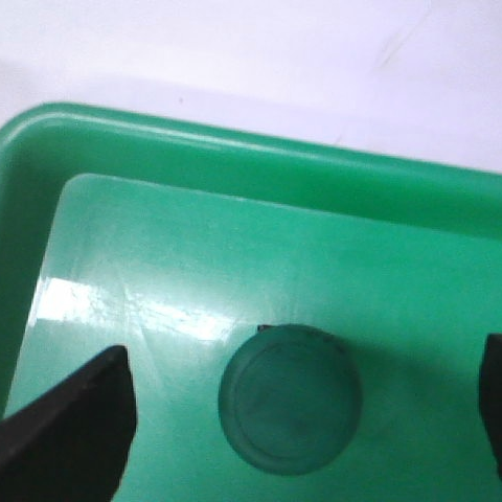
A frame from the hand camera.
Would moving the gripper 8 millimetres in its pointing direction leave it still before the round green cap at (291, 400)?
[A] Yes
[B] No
[A] Yes
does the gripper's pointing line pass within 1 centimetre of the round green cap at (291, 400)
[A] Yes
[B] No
[B] No
